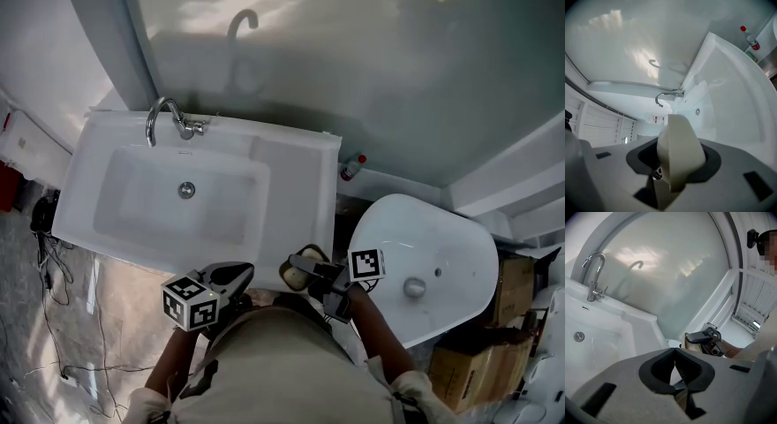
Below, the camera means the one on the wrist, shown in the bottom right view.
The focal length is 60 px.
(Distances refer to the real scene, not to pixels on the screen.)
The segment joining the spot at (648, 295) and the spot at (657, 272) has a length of 0.23 metres.
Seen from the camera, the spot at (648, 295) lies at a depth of 0.56 metres.
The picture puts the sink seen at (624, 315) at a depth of 0.37 metres.
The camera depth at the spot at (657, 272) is 0.48 metres.
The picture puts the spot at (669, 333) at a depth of 1.05 metres.
